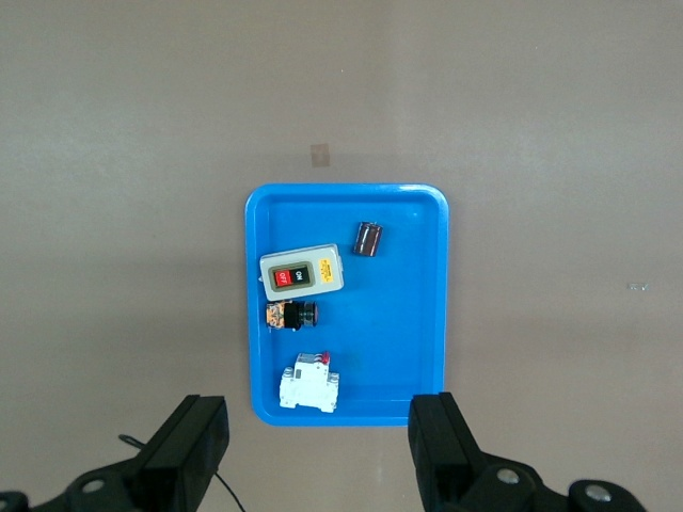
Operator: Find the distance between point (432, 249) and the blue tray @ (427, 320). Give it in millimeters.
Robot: Close to 101mm.
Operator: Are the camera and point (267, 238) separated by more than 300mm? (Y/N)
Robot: Y.
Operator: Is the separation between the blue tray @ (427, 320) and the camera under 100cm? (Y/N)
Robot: Y.
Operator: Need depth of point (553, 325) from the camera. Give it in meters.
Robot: About 0.580m from the camera.
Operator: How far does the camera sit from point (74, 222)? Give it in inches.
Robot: That's 22.3in.
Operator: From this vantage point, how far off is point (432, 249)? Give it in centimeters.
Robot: About 55.6cm.
